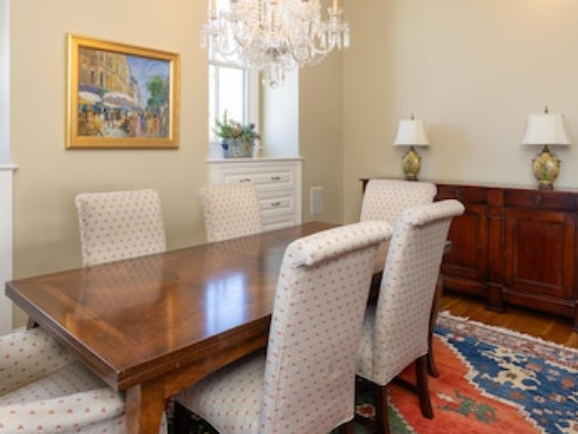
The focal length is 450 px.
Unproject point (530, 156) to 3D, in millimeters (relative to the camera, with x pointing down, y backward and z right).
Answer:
(-496, -3606, 1882)

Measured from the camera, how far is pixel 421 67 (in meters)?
4.10

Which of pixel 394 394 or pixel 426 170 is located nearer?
pixel 394 394

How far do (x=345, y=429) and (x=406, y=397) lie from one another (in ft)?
2.64

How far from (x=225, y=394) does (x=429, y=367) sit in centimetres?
145

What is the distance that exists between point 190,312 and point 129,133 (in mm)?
1827

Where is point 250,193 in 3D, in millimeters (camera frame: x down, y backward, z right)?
(-162, -2825, -253)

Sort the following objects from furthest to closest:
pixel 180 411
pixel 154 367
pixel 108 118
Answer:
pixel 108 118 → pixel 180 411 → pixel 154 367

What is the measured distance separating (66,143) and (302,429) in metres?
2.12

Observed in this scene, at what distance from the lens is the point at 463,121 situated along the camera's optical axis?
391 cm

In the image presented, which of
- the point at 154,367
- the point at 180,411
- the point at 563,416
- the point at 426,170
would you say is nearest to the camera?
the point at 154,367

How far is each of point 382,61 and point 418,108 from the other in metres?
0.61

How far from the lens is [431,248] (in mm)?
1870

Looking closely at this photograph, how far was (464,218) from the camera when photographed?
363 centimetres

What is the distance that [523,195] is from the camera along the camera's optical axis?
3.30 metres

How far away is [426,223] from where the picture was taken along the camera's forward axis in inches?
67.5

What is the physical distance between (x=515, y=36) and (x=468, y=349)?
97.3 inches

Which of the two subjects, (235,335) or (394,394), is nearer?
(235,335)

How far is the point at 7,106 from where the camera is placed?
2.38 metres

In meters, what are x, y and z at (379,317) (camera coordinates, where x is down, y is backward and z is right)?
(0.37, -1.79, 0.34)

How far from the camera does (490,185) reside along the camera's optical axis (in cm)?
359

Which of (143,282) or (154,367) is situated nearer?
(154,367)

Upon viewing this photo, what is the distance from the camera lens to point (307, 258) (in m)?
1.18
